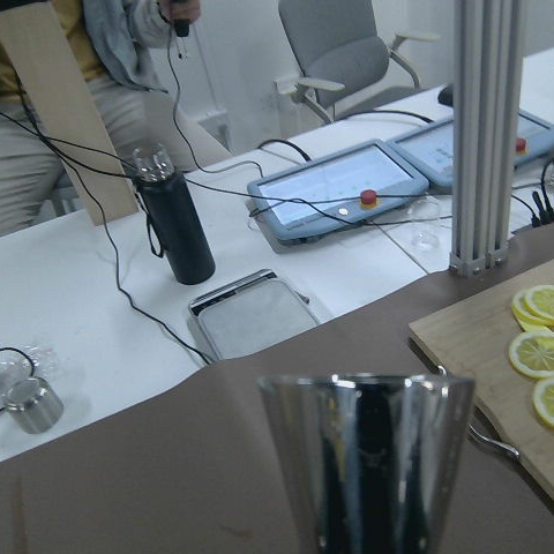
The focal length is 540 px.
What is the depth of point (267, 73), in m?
2.433
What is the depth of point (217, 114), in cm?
240.5
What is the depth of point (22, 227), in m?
1.224
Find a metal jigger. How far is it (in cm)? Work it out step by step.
Pixel: (369, 444)
Opposite edges: (282, 463), (456, 463)
Size in pixels = 456 - 282 = 174 px
Actual size ~ 4.4 cm
Distance from the camera = focal length * actual size / size in pixels = 540 * 4.4 / 174 = 13.7 cm
